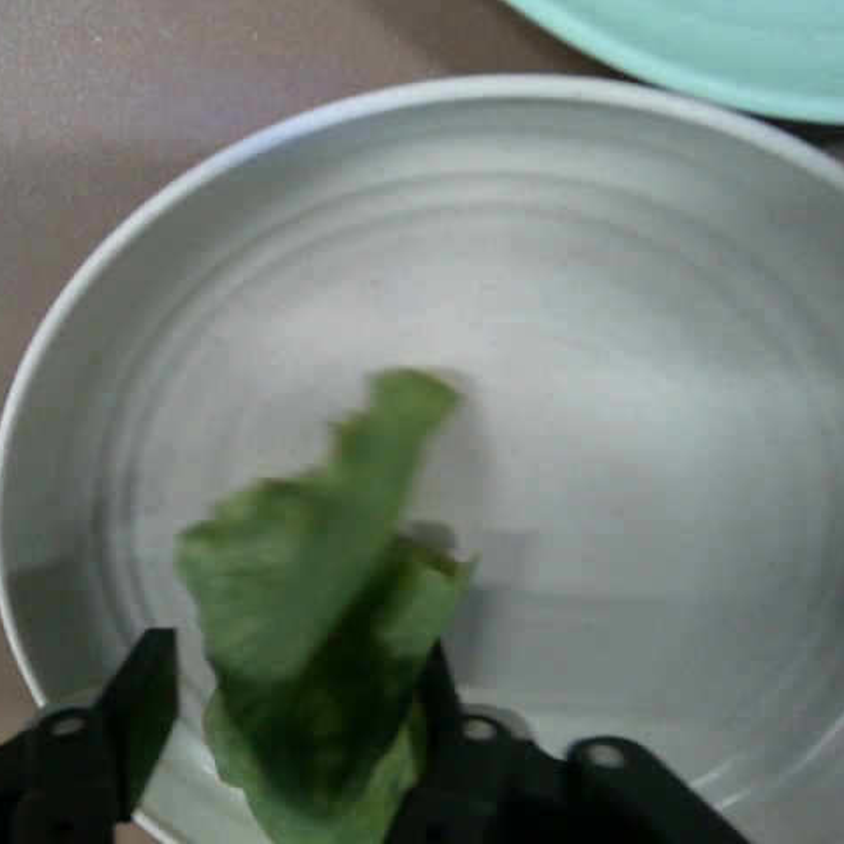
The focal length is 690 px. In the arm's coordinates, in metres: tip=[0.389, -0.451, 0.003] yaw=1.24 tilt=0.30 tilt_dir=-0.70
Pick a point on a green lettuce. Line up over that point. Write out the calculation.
Green lettuce: at (309, 580)
Going straight down, the gripper lands at: (290, 686)
Gap right in the picture: about 0.010 m
Gap up in the picture: about 0.046 m
Picture right, in the arm's axes = (cos(yaw), sin(yaw)) = (cos(1.24), sin(1.24)) = (0.325, 0.946)
Picture up, in the arm's axes = (-sin(yaw), cos(yaw)) = (-0.946, 0.325)
Move = gap right * picture right + gap up * picture up = 0.010 * (0.325, 0.946) + 0.046 * (-0.946, 0.325) = (-0.040, 0.024) m
Target = tip + move = (0.389, -0.451) + (-0.040, 0.024) = (0.349, -0.427) m
Distance to move = sqrt((-0.040)^2 + 0.024^2) = 0.047 m
Lined up before moving (within 0.02 m)? 0.047 >= 0.02, so no
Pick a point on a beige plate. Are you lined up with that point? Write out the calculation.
Beige plate: at (645, 441)
Going straight down, the gripper lands at: (290, 686)
Gap right in the picture: about 0.075 m
Gap up in the picture: about 0.063 m
Picture right, in the arm's axes = (cos(yaw), sin(yaw)) = (cos(1.24), sin(1.24)) = (0.325, 0.946)
Picture up, in the arm's axes = (-sin(yaw), cos(yaw)) = (-0.946, 0.325)
Move = gap right * picture right + gap up * picture up = 0.075 * (0.325, 0.946) + 0.063 * (-0.946, 0.325) = (-0.035, 0.091) m
Target = tip + move = (0.389, -0.451) + (-0.035, 0.091) = (0.354, -0.360) m
Distance to move = sqrt((-0.035)^2 + 0.091^2) = 0.097 m
Lined up (within 0.02 m)? 0.097 >= 0.02, so no
